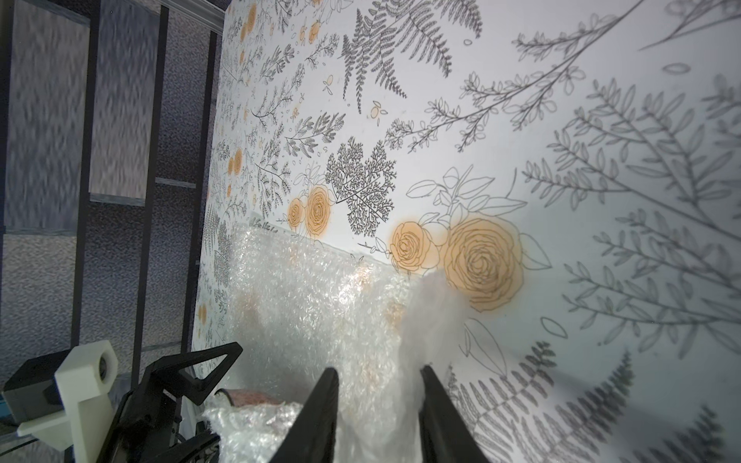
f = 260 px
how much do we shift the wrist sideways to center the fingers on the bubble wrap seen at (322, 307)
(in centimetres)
Left by 4.2 centimetres.
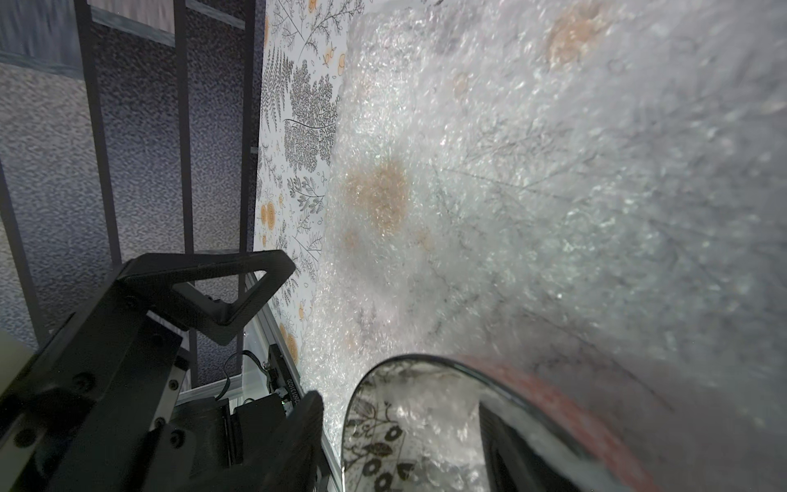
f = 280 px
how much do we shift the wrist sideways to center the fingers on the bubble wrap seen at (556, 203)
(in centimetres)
Right by 5.9 centimetres.
